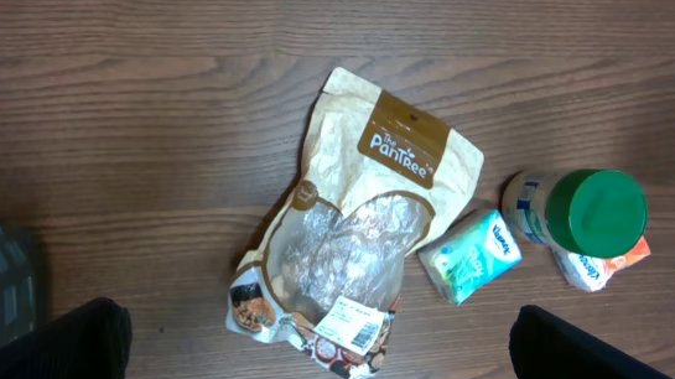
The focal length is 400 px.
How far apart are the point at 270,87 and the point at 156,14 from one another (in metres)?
0.106

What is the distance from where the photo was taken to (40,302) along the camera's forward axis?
0.932ft

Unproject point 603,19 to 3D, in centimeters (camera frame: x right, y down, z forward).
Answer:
(25.3, -16.2, 38.8)

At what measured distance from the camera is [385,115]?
32.5 centimetres

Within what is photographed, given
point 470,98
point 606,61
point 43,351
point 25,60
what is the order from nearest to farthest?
point 43,351 → point 25,60 → point 470,98 → point 606,61

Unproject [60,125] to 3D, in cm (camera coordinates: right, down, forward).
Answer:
(-21.4, -4.9, 29.7)

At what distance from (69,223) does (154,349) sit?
0.121 meters

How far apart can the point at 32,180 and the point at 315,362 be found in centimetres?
27.0

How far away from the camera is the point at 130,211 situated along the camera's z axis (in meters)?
0.311

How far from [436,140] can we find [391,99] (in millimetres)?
50

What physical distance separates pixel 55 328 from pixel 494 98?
371 millimetres

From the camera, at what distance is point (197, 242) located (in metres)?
0.322

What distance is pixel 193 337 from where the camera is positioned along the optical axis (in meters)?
0.325

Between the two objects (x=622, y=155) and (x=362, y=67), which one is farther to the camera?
(x=622, y=155)

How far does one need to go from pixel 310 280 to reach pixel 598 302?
0.959 ft

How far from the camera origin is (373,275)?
301 mm

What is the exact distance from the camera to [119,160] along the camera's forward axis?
30.7cm

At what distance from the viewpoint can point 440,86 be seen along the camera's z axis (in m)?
0.358

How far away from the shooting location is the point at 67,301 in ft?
0.999

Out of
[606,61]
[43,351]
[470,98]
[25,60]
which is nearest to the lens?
[43,351]

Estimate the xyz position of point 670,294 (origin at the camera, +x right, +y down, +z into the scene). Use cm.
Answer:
(33.2, 10.4, 41.7)

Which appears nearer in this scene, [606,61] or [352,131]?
[352,131]
